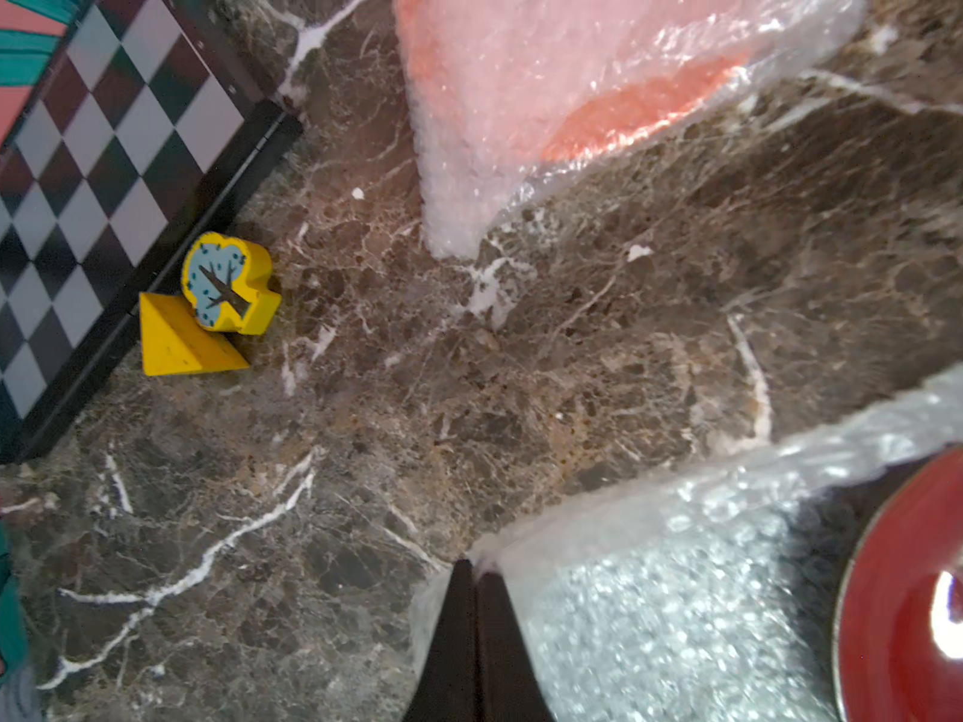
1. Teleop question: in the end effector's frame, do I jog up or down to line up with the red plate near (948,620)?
down
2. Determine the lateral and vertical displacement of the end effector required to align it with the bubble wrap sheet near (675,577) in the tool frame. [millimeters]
79 millimeters to the right, 59 millimeters down
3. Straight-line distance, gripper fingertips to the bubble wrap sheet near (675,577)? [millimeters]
107 millimeters
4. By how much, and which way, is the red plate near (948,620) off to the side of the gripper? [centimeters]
14.4 centimeters to the right
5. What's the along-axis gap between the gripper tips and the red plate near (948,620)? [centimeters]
1.3 centimeters
